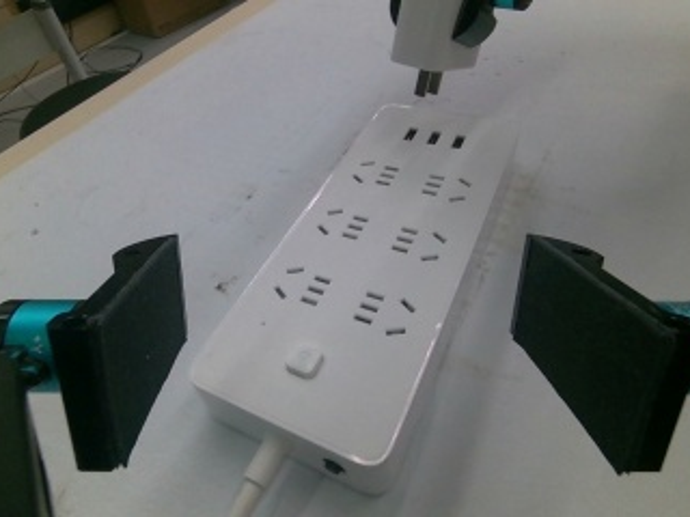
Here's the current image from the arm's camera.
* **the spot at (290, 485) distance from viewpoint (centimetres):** 17.9
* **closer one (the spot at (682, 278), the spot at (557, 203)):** spot at (682, 278)
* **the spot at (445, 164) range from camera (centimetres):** 25.7
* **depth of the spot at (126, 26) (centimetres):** 235.9
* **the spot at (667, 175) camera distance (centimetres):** 27.9
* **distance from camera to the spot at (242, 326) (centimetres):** 19.5
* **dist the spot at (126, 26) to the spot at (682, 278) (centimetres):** 278.2
